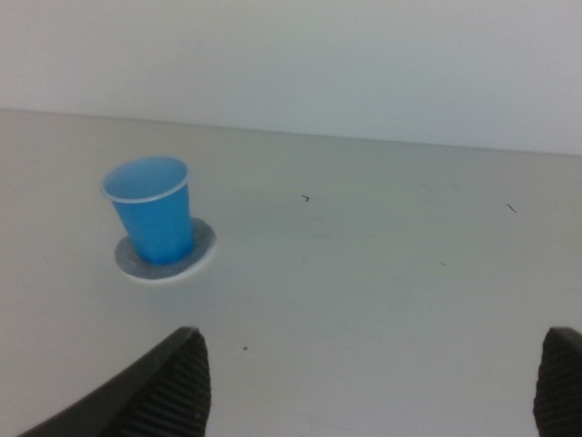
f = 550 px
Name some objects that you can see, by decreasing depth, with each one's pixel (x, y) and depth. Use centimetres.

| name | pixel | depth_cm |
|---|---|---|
| gray round coaster | [126, 256] | 49.7 |
| blue plastic cup | [123, 202] | 42.9 |

